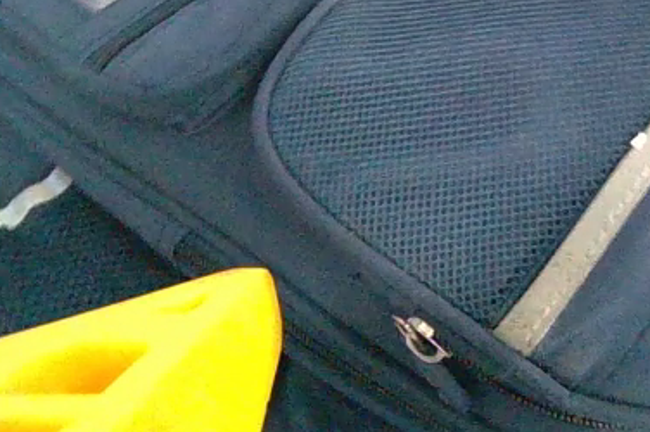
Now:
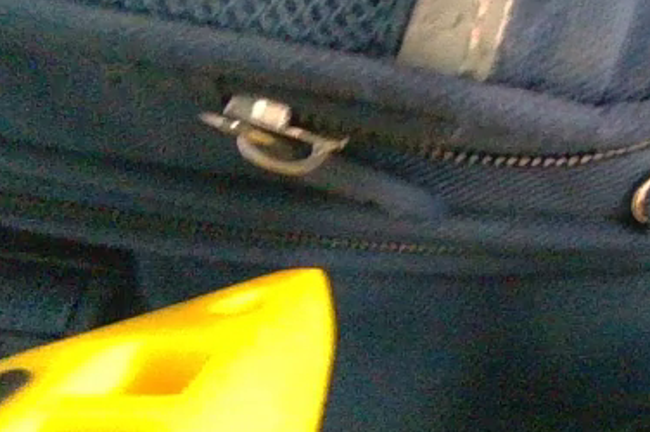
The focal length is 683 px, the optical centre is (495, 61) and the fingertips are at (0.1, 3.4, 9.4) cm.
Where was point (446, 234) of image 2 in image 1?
[462, 426]
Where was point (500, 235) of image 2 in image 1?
out of view
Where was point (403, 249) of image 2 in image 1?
[431, 424]
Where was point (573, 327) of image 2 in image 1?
out of view
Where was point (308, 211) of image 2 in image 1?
[398, 377]
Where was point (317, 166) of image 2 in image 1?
[433, 362]
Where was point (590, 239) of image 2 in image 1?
out of view
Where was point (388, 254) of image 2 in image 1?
[422, 424]
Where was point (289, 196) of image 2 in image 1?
[397, 368]
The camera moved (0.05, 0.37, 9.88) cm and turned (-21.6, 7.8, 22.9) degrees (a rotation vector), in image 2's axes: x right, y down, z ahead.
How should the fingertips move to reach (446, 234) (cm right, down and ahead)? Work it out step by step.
Same point in image 1: (462, 426)
Lens distortion: too large to triangulate
Depth by eye ≈ 9.0 cm
Right of the camera = (x − centre x) × depth / focal length = (446 − 495) × 9.0 / 683 = -0.6 cm
Down from the camera = (y − centre y) × depth / focal length = (234 − 61) × 9.0 / 683 = 2.3 cm
From the fingertips = (right, down, depth) − fingertips = (-0.6, 2.3, 9.0) − (0.1, 3.4, 9.4) = (-0.7, -1.1, -0.4) cm
Between the fingers? maybe
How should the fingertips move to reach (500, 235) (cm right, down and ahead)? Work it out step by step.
Same point in image 1: out of view, so can't triangulate
Depth by eye ≈ 8.9 cm
Right of the camera = (x − centre x) × depth / focal length = (500 − 495) × 8.9 / 683 = 0.1 cm
Down from the camera = (y − centre y) × depth / focal length = (235 − 61) × 8.9 / 683 = 2.3 cm
From the fingertips = (right, down, depth) − fingertips = (0.1, 2.3, 8.9) − (0.1, 3.4, 9.4) = (0.0, -1.1, -0.5) cm
Between the fingers? maybe
